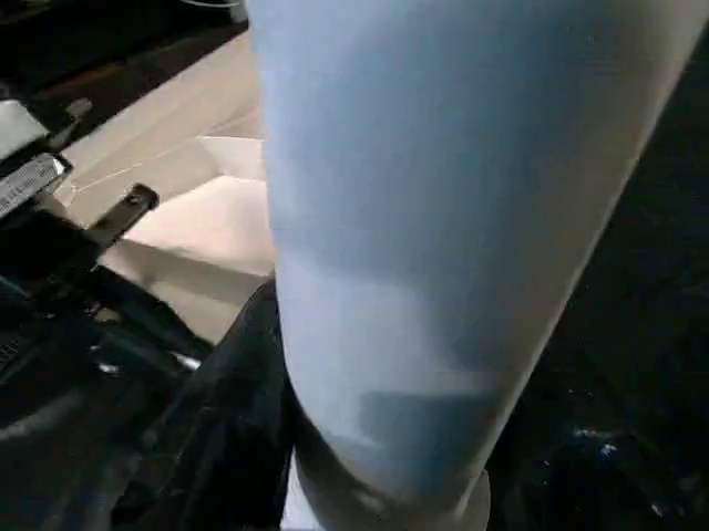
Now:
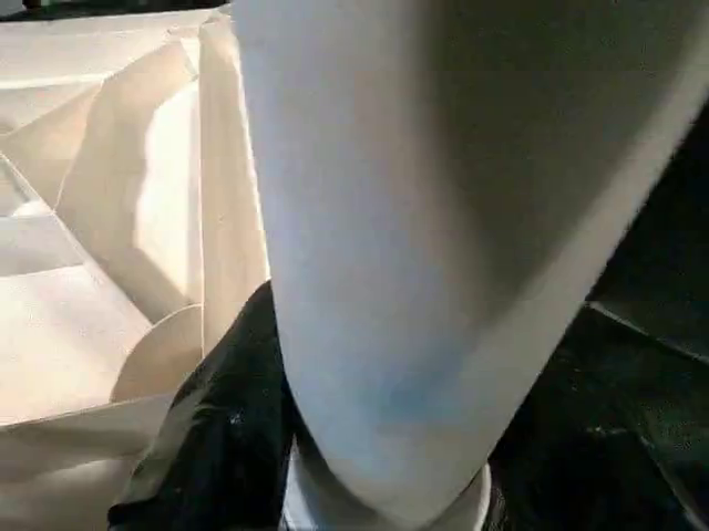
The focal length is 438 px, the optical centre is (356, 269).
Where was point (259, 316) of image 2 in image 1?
on the gripper
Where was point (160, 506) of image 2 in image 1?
on the gripper
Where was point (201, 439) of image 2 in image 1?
on the gripper
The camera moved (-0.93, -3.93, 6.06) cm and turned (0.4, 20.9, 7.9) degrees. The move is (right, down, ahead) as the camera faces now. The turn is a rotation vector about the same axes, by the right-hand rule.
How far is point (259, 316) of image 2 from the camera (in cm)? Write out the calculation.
In image 1: it moves with the camera, so can't triangulate
Depth ~ 8.2 cm
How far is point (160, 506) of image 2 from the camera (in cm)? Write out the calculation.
In image 1: it moves with the camera, so can't triangulate
Depth ~ 5.1 cm
